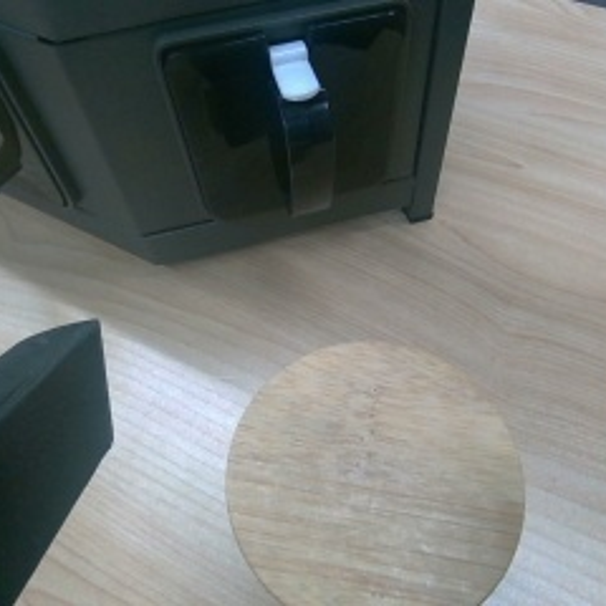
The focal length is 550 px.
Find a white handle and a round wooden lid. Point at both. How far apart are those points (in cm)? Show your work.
White handle: pixel (291, 69), depth ≈ 16.6 cm
Round wooden lid: pixel (374, 478), depth ≈ 11.7 cm
Gap across the image ≈ 11.0 cm
Depth gap = 16.6 − 11.7 = 4.9 cm
Straight-line distance = √(gap across the image² + depth gap²) = √(11.0² + 4.9²) = 12.0 cm
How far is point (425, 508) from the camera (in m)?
0.113
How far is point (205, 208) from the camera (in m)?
0.215
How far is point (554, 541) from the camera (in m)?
0.185
